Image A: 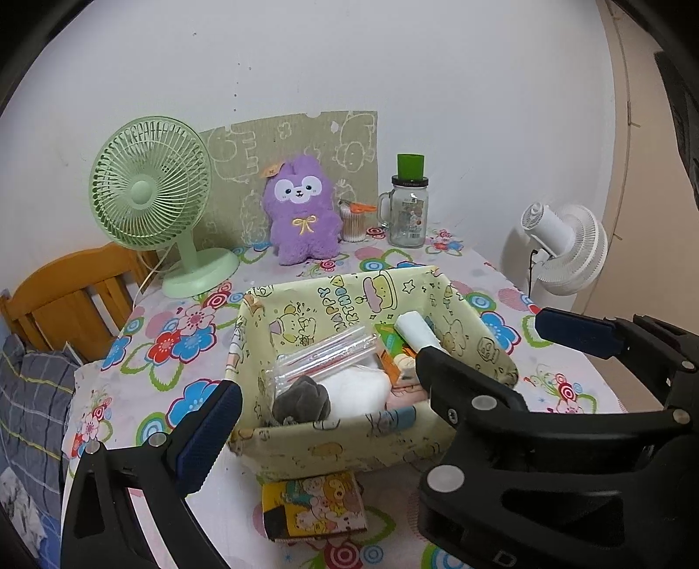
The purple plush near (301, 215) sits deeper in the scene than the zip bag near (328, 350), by 23.2 cm.
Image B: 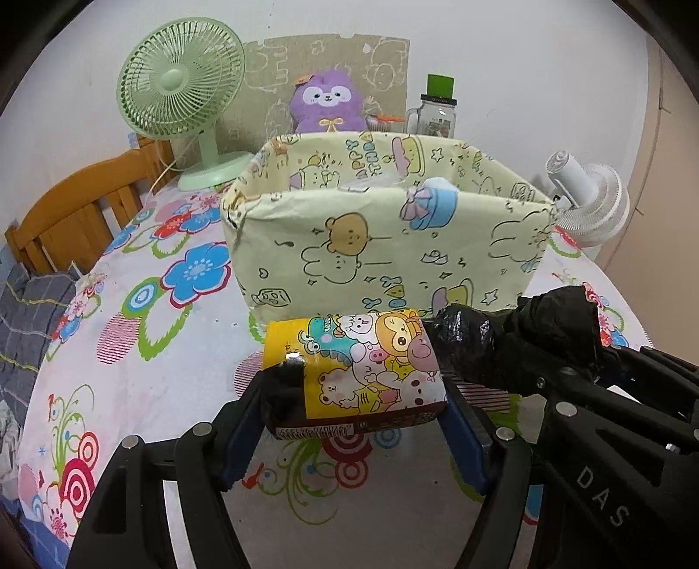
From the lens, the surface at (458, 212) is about 11.9 cm away.
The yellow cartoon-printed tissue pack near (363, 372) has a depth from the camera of 10.6 cm.
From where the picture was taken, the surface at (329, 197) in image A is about 49.5 cm away.
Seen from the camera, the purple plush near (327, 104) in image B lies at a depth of 39.1 cm.
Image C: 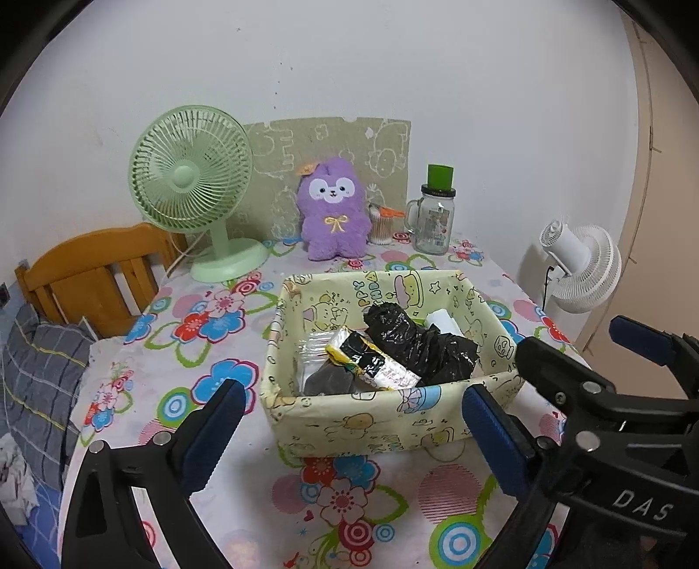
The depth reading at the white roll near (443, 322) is 26.6 cm.
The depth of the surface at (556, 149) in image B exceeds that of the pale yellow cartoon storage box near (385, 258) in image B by 42.2 cm.
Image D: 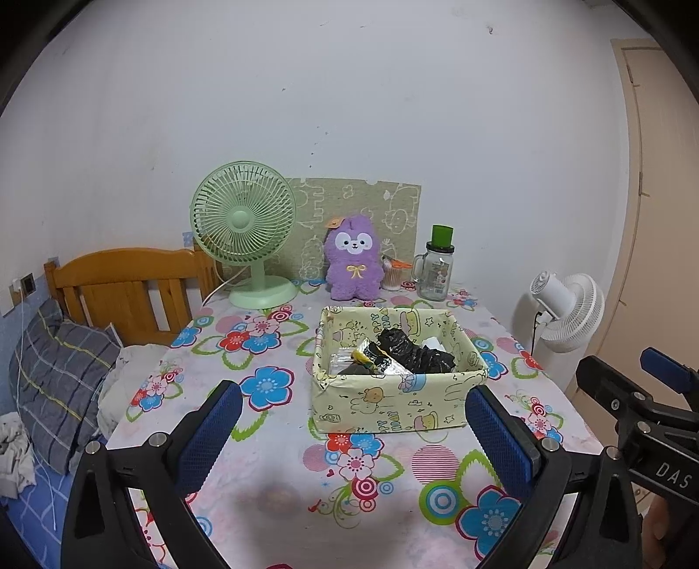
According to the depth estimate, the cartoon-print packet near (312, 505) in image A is 15.4 cm from the camera.
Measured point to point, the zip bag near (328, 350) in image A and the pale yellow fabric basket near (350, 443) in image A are 10.1 cm apart.
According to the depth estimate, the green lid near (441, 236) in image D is 60.8 cm from the camera.
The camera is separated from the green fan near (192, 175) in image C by 31.1 cm.
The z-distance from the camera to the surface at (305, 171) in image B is 23.3 cm.
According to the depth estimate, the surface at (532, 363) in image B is 9.0 cm from the camera.
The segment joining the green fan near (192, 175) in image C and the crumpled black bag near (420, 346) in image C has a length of 37.9 cm.
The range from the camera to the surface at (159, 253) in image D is 64.5 cm.
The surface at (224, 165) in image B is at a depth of 41.1 cm.
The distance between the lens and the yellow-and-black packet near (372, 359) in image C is 19.3 cm.
